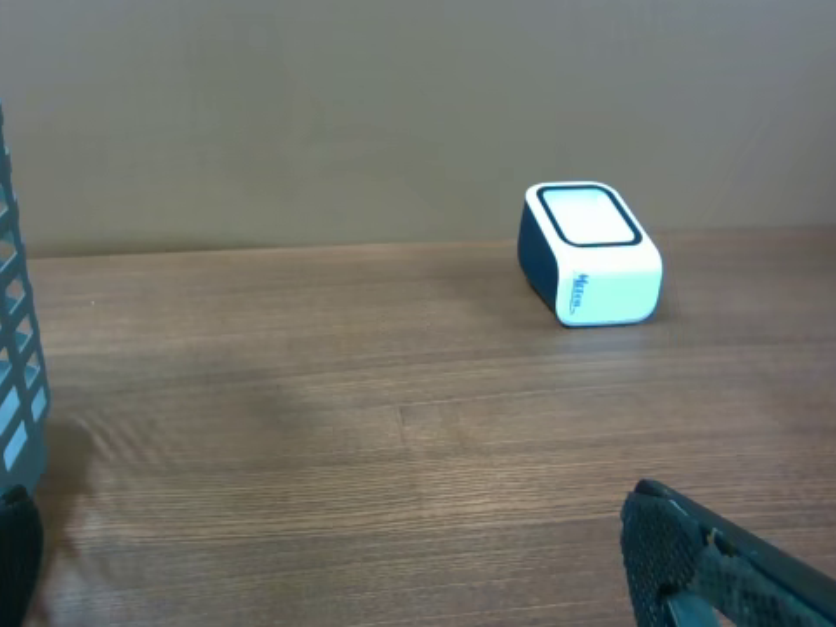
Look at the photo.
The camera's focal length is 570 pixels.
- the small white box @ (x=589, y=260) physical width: 4.7 inches
